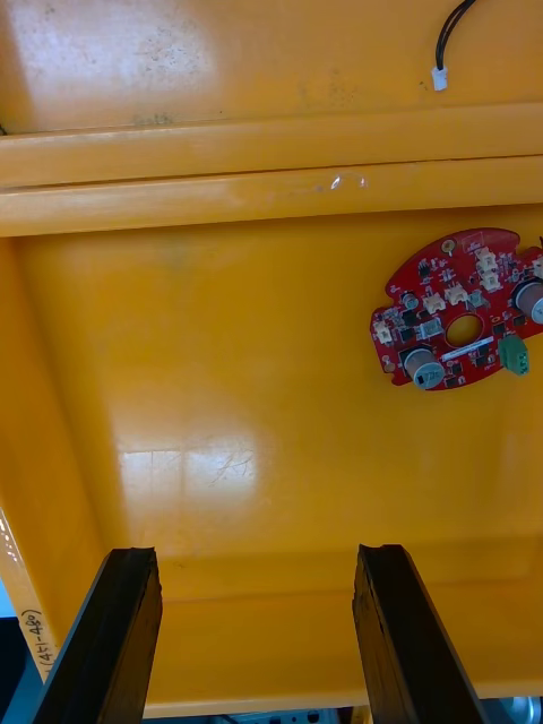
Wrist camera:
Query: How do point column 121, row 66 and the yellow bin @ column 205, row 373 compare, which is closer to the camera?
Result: point column 121, row 66
